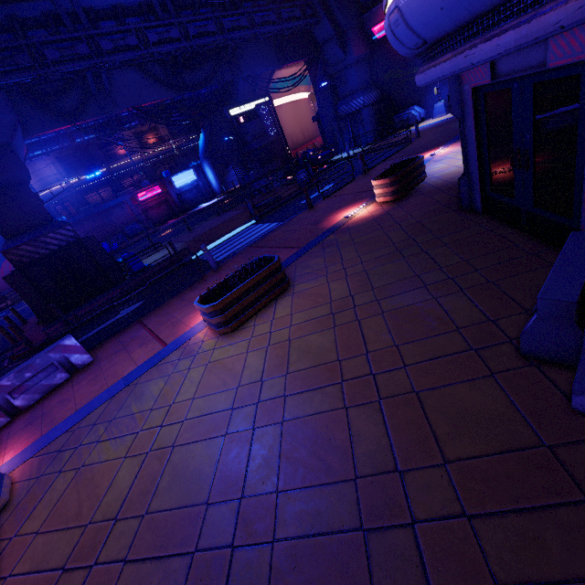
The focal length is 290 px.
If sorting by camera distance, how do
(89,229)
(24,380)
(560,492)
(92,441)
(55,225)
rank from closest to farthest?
(560,492) → (92,441) → (24,380) → (55,225) → (89,229)

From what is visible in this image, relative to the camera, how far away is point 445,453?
2900 millimetres

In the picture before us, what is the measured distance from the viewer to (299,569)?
2570mm

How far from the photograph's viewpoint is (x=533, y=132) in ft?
15.0

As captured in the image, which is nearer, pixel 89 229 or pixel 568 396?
pixel 568 396

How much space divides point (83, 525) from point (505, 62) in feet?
29.9

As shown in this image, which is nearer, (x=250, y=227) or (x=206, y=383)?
(x=206, y=383)

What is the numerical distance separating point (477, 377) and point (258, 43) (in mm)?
29118

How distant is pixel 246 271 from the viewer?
7223 millimetres

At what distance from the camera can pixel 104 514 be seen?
150 inches

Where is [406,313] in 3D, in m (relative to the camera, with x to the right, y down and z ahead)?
(1.90, 0.36, 4.89)

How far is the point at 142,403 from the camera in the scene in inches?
220

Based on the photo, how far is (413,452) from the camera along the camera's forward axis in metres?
3.02

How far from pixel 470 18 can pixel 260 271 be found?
5.26m

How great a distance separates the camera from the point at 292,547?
2.72 m

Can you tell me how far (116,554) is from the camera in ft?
10.8

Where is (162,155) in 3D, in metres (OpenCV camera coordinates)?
(-19.18, -20.12, 43.06)

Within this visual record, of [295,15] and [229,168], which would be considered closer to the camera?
[295,15]

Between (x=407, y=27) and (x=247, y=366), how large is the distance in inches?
224

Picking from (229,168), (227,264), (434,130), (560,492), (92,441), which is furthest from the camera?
(229,168)

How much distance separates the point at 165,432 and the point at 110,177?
44.9 metres

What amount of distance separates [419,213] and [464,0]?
5530mm

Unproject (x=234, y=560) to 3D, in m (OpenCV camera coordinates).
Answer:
(-0.56, 2.58, 2.81)
